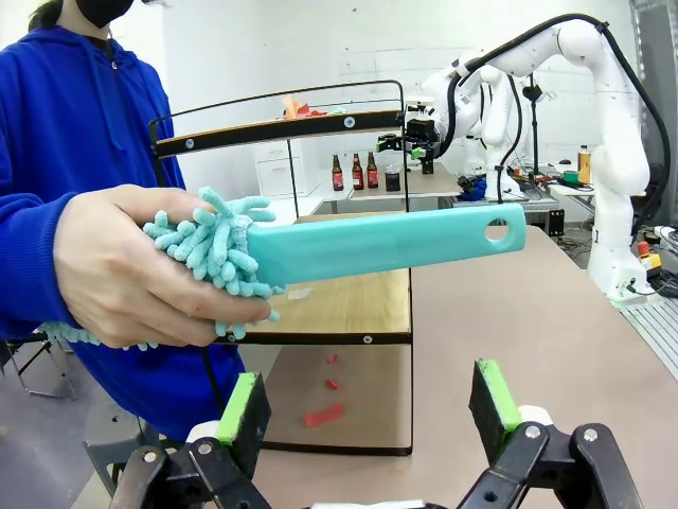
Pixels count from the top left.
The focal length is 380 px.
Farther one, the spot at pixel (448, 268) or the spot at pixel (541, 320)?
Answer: the spot at pixel (448, 268)
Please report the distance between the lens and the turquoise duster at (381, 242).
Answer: 18.4 cm
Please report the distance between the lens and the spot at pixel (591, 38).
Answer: 58.7 cm
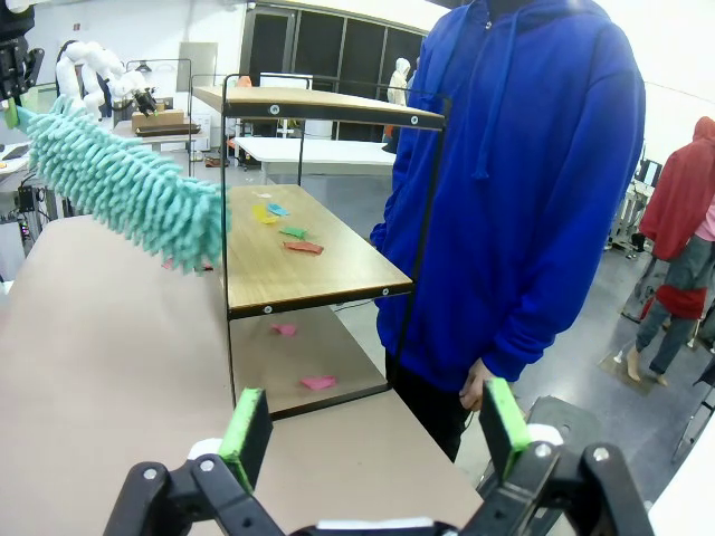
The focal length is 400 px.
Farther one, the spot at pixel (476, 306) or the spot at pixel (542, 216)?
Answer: the spot at pixel (476, 306)
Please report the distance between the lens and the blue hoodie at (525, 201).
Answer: 48.0 cm
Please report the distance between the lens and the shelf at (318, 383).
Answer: 50.9 cm
